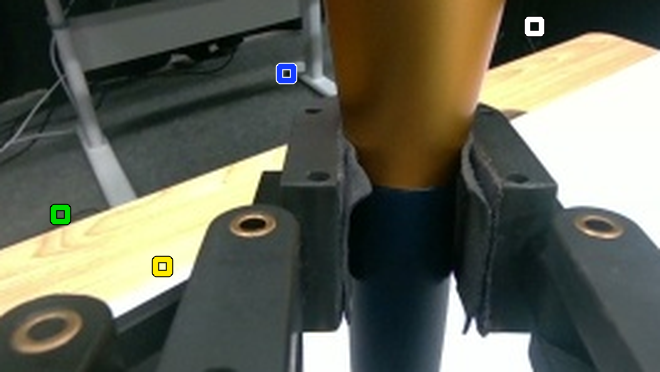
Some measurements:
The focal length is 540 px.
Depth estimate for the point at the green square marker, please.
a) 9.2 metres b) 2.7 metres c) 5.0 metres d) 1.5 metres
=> d
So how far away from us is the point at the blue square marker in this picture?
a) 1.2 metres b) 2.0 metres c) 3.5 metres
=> b
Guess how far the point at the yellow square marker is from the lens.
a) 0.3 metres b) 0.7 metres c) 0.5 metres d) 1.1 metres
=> a
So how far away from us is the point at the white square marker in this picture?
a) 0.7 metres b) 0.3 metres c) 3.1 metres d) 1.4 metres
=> d
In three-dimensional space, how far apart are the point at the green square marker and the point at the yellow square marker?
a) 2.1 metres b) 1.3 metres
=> b
